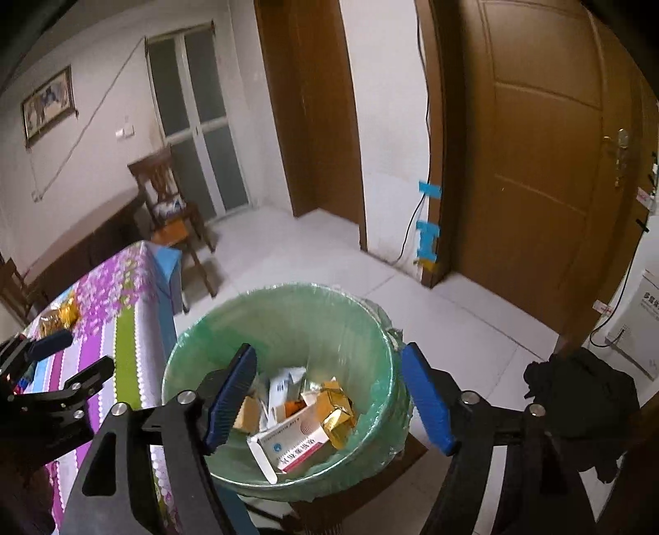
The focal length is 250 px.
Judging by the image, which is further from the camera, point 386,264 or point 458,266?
point 386,264

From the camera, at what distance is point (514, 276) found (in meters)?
1.03

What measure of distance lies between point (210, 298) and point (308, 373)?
1.32 m

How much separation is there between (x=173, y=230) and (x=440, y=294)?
1.56 meters

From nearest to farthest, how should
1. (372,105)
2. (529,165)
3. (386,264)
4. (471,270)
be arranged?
(529,165) → (372,105) → (471,270) → (386,264)

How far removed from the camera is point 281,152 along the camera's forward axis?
1.83 m

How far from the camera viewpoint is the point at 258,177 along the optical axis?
2382 millimetres

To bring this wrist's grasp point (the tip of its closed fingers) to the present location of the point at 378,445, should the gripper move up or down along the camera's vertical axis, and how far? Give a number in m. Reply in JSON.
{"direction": "down", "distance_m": 0.097}

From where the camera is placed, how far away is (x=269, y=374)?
14.34 inches

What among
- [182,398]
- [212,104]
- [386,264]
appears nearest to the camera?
[182,398]

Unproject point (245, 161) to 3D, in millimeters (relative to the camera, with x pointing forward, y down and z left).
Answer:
(2215, -1184, 833)

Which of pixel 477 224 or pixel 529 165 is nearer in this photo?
pixel 529 165

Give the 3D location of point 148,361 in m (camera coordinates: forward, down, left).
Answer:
(0.228, 0.094, 0.210)

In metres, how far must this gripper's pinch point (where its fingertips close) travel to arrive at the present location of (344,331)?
0.18

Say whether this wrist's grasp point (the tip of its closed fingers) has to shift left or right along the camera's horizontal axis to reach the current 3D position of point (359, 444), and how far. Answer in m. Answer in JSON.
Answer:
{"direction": "right", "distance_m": 0.021}

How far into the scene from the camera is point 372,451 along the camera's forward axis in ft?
0.55

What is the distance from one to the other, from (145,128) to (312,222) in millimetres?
1778

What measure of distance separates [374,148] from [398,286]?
0.74m

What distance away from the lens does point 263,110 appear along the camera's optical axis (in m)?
1.71

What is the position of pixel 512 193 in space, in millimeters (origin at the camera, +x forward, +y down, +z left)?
(854, -386, -810)

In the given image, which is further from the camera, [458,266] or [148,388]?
[458,266]

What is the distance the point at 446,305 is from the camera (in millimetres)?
1180

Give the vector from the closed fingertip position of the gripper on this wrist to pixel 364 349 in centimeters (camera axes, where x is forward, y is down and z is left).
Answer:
(15.2, 4.2, -3.9)

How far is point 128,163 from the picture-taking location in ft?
4.89

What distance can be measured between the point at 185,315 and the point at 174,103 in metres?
1.87

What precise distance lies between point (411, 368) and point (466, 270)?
1.39m

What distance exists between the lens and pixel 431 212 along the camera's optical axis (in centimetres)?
105.7
